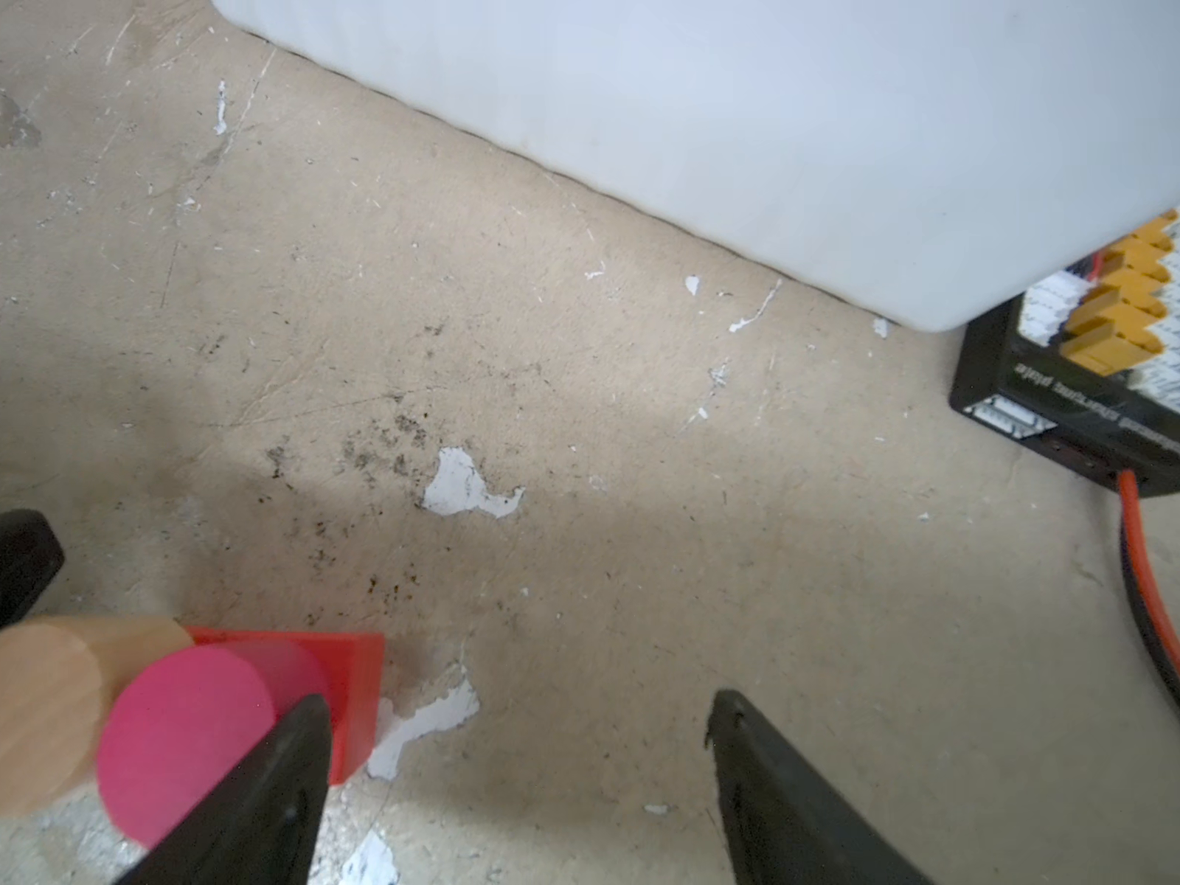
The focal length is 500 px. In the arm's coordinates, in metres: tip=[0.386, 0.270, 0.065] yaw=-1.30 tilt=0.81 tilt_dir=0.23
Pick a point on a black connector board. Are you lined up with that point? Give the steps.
Black connector board: pixel (1108, 419)
Going straight down, the gripper lands at: (506, 690)
Offset right in the image ≈ 0.193 m
Offset up in the image ≈ 0.073 m
Image right, in the arm's axes = (cos(yaw), sin(yaw)) = (cos(-1.30), sin(-1.30)) = (0.267, -0.964)
Image up, in the arm's axes = (-sin(yaw), cos(yaw)) = (0.964, 0.267)
Move = offset right · image right + offset up · image up = 0.193 · (0.267, -0.964) + 0.073 · (0.964, 0.267) = (0.122, -0.167) m
Goal = tip + move = (0.386, 0.270) + (0.122, -0.167) = (0.508, 0.103) m
Distance to move = √(0.122² + (-0.167)²) = 0.207 m
Lined up (within 0.02 m)? 0.207 ≥ 0.02, so no
